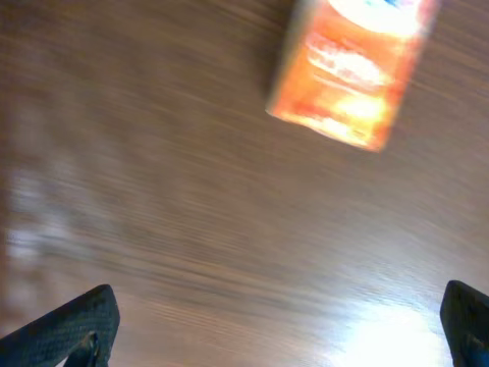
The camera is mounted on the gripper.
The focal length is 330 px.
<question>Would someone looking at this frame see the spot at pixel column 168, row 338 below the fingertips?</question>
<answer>Yes.</answer>
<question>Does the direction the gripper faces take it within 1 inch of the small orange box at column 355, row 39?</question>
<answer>No.</answer>
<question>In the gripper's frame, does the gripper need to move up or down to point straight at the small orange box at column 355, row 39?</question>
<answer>Up.</answer>
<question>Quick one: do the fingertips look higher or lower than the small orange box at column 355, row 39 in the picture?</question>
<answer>Lower.</answer>
